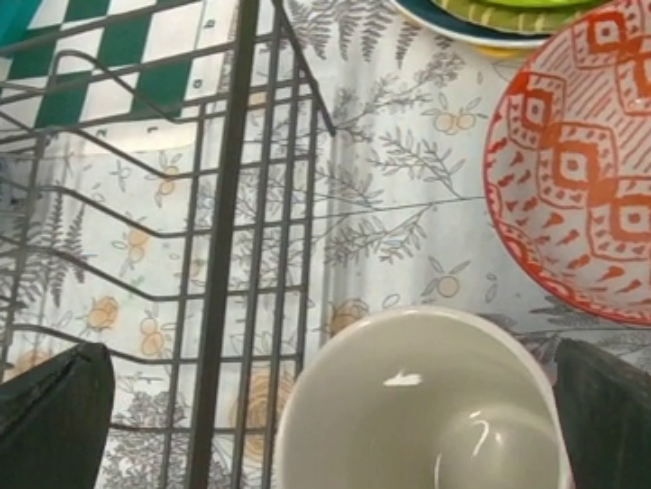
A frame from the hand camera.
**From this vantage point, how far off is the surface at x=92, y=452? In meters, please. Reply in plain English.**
The camera depth at the surface at x=92, y=452 is 0.139 m.

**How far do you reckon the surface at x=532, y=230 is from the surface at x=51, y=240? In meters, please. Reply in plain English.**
Between the surface at x=532, y=230 and the surface at x=51, y=240, the distance is 0.279 m.

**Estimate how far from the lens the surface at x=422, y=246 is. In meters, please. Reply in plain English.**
The camera is separated from the surface at x=422, y=246 by 0.335 m.

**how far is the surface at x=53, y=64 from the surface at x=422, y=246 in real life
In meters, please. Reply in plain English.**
The surface at x=422, y=246 and the surface at x=53, y=64 sit about 0.263 m from each other.

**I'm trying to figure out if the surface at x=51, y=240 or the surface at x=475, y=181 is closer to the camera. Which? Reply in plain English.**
In the comparison between the surface at x=51, y=240 and the surface at x=475, y=181, the closer to the camera is the surface at x=475, y=181.

